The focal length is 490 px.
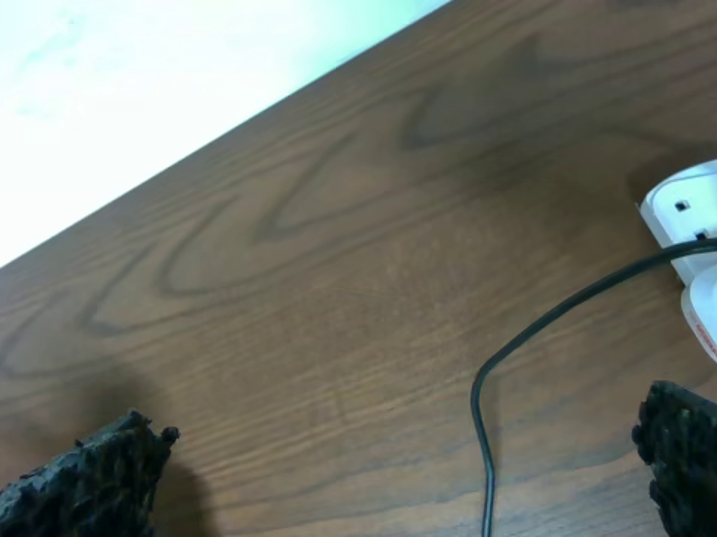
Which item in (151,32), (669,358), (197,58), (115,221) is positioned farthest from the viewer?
(115,221)

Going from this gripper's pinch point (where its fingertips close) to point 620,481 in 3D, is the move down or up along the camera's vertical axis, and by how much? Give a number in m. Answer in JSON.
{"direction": "down", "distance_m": 0.082}

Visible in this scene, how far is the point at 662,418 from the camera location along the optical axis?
0.259ft

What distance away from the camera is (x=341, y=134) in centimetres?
38.2

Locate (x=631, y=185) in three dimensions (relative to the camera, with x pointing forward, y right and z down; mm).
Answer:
(291, 168, -51)

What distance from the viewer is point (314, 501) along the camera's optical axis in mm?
323

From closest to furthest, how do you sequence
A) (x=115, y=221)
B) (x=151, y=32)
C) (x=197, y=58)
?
(x=151, y=32) → (x=197, y=58) → (x=115, y=221)

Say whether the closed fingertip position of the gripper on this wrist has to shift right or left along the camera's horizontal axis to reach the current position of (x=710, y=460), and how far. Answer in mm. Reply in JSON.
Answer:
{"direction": "right", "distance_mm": 47}

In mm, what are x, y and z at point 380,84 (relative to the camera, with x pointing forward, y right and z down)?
(380, 17, -145)

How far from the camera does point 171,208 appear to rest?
0.435 metres

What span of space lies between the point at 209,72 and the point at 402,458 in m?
0.309

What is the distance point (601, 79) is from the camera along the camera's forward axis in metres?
0.313

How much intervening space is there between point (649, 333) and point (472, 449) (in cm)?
12.3

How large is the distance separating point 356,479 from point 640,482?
167 mm

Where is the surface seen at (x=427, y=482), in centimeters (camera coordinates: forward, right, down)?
(29.8, 4.3, 13.2)

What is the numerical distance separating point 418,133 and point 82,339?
1.123ft

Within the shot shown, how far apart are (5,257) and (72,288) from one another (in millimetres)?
97

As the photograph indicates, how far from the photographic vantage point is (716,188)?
0.809 ft

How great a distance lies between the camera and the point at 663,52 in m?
0.301

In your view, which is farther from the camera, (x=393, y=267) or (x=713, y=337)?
(x=393, y=267)

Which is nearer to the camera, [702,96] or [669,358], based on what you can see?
[669,358]

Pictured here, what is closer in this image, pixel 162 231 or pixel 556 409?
pixel 556 409

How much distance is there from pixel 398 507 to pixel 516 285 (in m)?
0.158

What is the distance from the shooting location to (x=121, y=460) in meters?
0.086

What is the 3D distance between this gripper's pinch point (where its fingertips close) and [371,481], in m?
0.240

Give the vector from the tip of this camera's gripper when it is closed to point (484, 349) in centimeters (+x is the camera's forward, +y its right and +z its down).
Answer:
(20.8, 7.6, 1.7)

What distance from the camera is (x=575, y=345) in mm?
283
